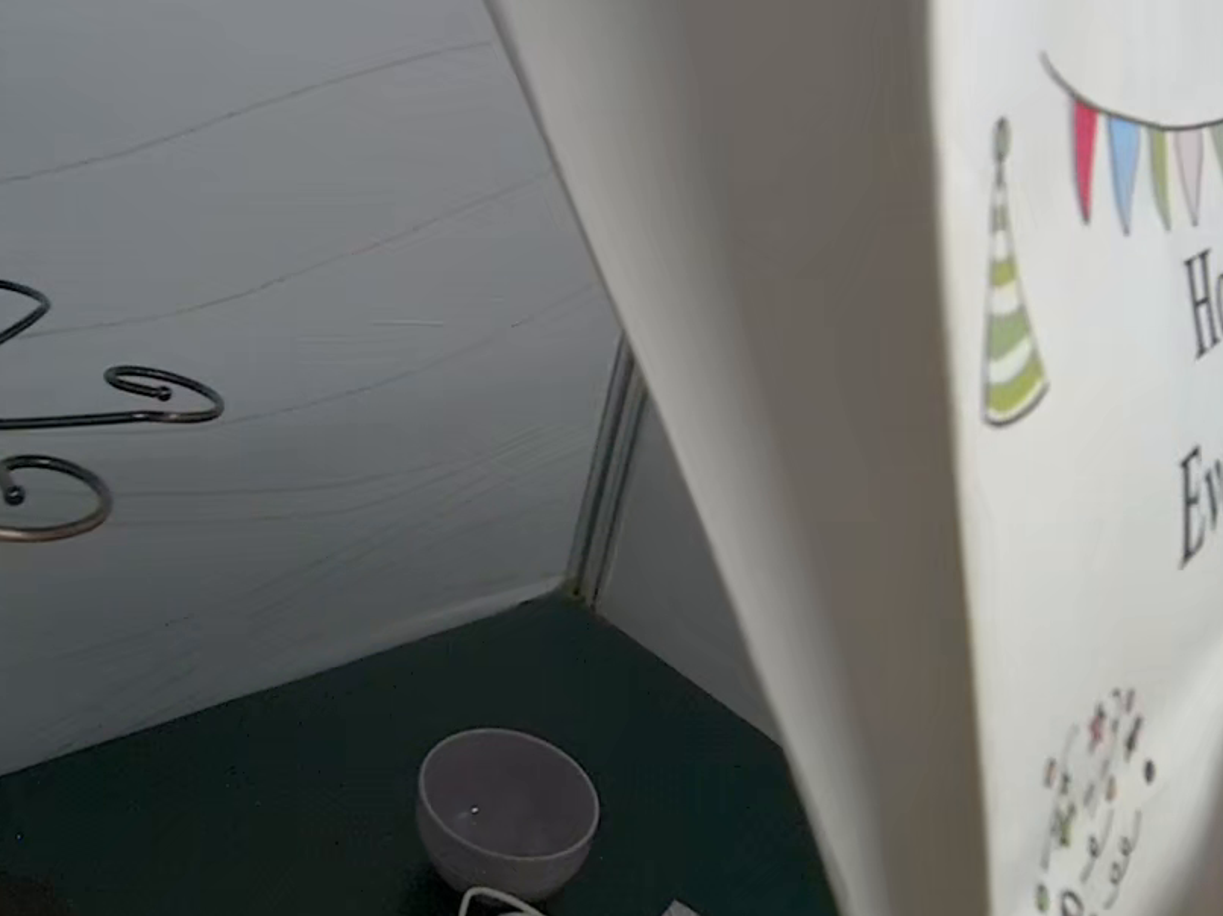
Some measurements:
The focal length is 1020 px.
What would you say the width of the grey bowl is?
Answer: 112 mm
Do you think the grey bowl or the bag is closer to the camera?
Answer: the bag
